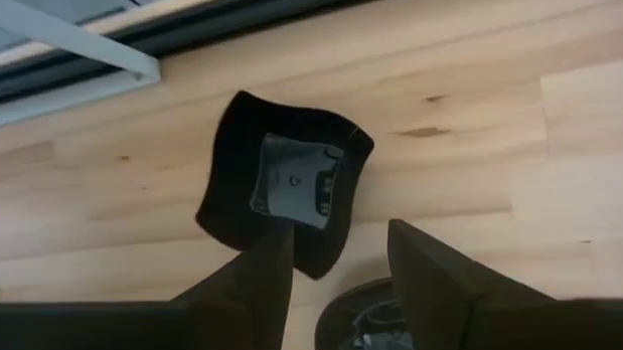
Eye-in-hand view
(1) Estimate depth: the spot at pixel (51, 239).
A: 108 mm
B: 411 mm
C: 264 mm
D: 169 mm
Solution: C
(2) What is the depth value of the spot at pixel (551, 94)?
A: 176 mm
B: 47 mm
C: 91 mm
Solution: A
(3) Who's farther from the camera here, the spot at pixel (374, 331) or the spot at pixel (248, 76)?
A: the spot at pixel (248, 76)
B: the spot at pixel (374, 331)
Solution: A
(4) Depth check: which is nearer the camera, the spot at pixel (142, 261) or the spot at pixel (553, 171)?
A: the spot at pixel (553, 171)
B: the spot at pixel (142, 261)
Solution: A
